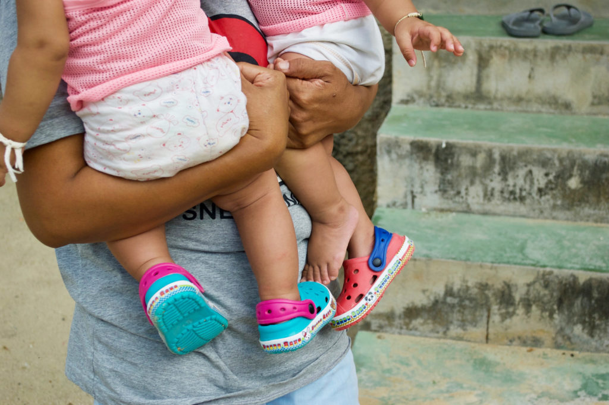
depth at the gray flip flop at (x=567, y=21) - 8.3 ft
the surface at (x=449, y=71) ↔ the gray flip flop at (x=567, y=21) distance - 1.1 ft
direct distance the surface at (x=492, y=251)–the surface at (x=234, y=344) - 3.6 ft
